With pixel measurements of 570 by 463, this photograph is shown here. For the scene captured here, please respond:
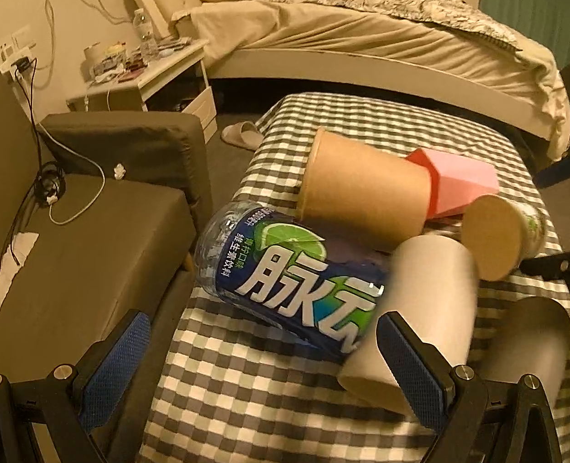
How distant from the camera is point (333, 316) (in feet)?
0.447

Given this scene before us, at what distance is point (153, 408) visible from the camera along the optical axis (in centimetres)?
15.2

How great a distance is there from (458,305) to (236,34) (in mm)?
1257

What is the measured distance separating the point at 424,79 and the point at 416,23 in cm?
24.5

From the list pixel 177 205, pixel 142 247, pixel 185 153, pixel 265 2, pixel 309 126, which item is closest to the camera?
pixel 309 126

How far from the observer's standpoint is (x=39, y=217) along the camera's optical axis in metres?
0.551

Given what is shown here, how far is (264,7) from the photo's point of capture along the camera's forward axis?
0.901 meters

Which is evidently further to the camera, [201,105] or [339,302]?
[201,105]

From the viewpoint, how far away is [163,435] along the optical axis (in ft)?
0.456

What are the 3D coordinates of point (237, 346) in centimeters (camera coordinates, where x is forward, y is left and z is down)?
(18.3, 3.2, 8.1)

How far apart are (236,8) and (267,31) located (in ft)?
0.602

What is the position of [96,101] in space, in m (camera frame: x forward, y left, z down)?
(0.699, 0.608, -0.435)

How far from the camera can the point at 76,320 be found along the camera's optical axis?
1.283 feet

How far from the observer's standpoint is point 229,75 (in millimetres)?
1116

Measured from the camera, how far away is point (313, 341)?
146mm

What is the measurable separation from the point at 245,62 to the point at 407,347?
1.261 metres

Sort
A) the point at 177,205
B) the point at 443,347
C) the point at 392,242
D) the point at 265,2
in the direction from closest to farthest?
the point at 443,347, the point at 392,242, the point at 177,205, the point at 265,2

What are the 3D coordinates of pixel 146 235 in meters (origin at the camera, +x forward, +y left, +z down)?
(0.517, 0.278, 0.007)

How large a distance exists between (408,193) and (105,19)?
4.311ft

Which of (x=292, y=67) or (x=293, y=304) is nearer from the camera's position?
(x=293, y=304)

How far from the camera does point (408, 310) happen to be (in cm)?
13.2

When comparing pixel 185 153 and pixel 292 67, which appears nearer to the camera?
pixel 185 153

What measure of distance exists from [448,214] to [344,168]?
12.3 centimetres
